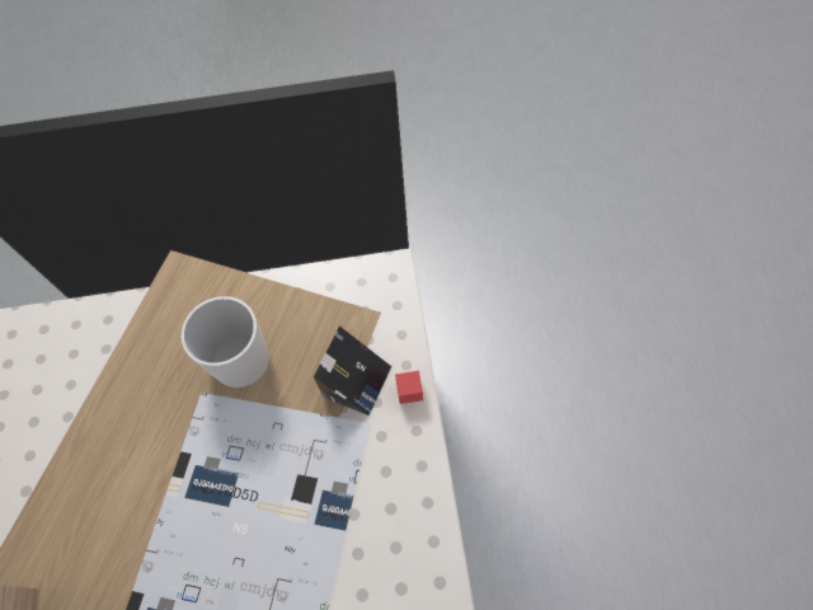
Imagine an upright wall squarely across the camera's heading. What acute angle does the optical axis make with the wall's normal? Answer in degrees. 64°
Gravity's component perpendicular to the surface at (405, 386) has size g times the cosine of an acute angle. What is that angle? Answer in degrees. 0°
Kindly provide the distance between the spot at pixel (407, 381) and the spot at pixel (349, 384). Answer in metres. 0.07 m
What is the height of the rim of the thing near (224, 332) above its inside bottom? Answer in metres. 0.09 m
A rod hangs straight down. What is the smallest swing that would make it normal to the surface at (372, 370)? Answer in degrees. 49°
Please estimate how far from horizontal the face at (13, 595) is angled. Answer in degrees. 90°
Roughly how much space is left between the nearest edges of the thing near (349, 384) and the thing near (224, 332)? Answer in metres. 0.07 m
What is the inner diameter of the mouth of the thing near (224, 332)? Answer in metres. 0.08 m
